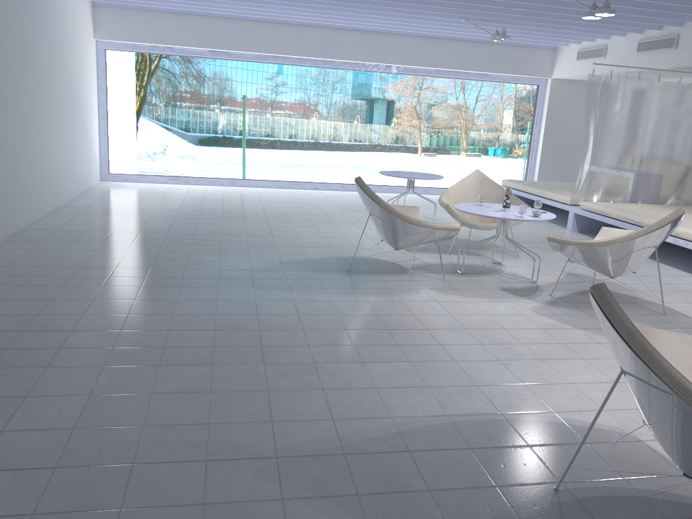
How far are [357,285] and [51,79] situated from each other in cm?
433

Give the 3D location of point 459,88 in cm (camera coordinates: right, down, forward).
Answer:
(214, -323, 1131)

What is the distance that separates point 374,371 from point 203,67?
877 cm

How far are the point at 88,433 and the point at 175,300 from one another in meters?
1.63

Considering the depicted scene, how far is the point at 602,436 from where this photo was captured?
249cm

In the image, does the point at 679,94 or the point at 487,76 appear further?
the point at 487,76

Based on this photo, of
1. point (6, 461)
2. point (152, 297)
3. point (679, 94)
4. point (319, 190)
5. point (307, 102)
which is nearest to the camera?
point (6, 461)

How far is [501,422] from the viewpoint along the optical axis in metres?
2.55

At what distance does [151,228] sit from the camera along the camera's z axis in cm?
591

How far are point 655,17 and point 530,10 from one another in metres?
1.34

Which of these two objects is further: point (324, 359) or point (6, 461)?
point (324, 359)

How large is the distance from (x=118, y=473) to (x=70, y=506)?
7.8 inches

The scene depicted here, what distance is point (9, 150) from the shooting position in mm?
5225

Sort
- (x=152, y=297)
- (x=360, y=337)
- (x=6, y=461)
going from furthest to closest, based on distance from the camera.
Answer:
(x=152, y=297) → (x=360, y=337) → (x=6, y=461)

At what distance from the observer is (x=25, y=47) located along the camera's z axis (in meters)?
5.57

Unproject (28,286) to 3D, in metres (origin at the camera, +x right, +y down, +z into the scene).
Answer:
(-2.07, 0.17, 3.91)

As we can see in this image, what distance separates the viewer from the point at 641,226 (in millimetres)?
6074

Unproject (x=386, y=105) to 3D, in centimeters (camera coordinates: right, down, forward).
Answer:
(75, -286, 1113)

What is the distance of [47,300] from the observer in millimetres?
3668

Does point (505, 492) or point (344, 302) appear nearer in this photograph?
point (505, 492)

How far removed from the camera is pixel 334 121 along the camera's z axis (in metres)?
11.0

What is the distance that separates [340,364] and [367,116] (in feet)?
28.6

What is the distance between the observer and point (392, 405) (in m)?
2.63
